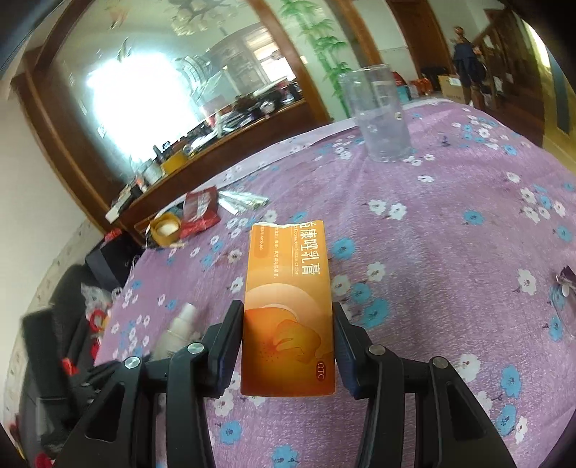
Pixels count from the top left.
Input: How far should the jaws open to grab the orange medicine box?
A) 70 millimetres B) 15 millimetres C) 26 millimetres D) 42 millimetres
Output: D) 42 millimetres
